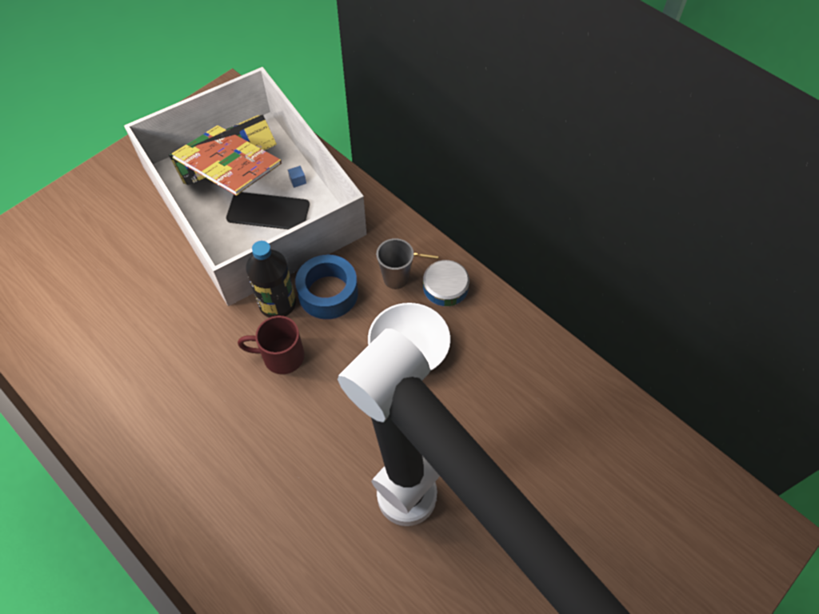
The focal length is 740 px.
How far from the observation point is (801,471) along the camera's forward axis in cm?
166.1

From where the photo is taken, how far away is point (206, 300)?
1372mm

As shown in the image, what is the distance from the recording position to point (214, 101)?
1501 mm

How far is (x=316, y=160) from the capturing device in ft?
4.842

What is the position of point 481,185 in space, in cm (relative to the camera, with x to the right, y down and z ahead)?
(18.3, -30.7, 186.8)

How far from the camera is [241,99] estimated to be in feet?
5.045

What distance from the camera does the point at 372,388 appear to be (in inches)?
31.22

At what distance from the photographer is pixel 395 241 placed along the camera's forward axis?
1344 millimetres

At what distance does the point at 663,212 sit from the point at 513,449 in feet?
1.910

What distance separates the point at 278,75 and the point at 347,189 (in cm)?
166.3

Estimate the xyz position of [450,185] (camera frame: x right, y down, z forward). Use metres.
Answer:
(0.111, -0.325, 1.978)

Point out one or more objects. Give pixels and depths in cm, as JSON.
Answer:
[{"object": "can", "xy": [445, 283], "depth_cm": 135.0}, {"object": "mug", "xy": [277, 340], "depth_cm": 132.5}]

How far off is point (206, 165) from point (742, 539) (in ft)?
3.711

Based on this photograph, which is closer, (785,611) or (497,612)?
(497,612)

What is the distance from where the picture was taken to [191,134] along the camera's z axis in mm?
1532

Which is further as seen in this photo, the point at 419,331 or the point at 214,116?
the point at 214,116

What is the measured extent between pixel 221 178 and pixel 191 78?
1.679 m

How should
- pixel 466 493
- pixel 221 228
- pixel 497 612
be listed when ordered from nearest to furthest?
pixel 466 493 → pixel 497 612 → pixel 221 228
